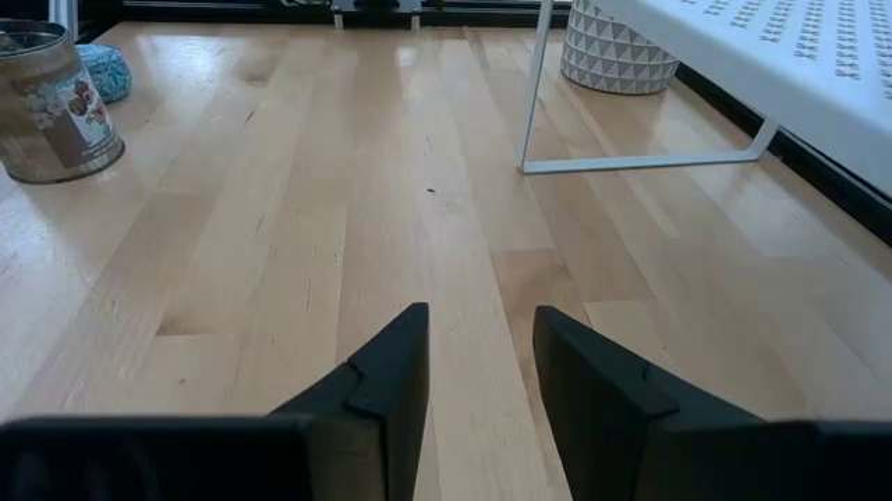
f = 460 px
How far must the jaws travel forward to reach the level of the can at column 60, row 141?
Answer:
22.3 centimeters
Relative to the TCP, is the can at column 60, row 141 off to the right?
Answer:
Nope
